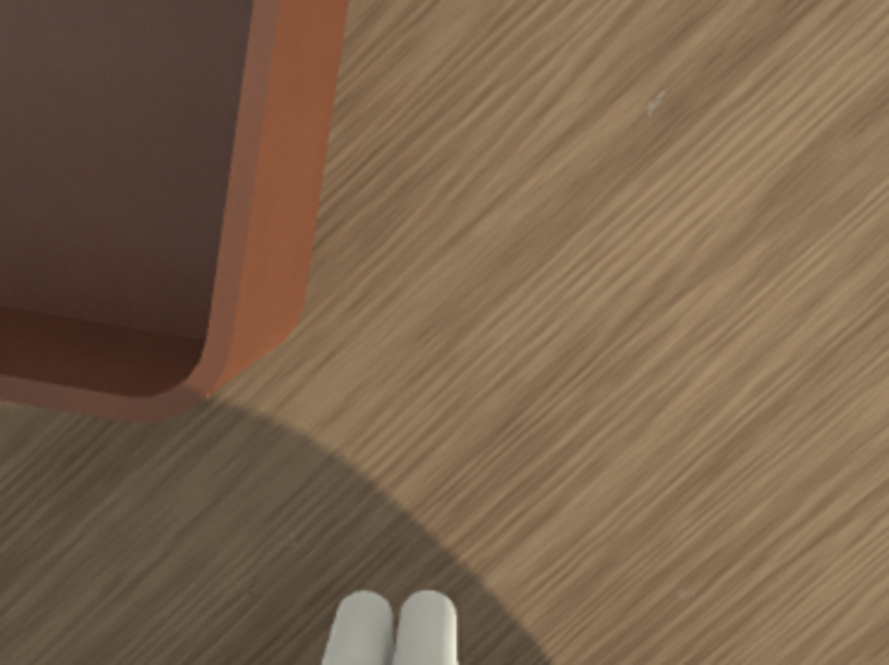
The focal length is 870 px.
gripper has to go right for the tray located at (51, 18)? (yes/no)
No.

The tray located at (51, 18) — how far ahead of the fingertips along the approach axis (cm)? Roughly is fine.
6 centimeters.

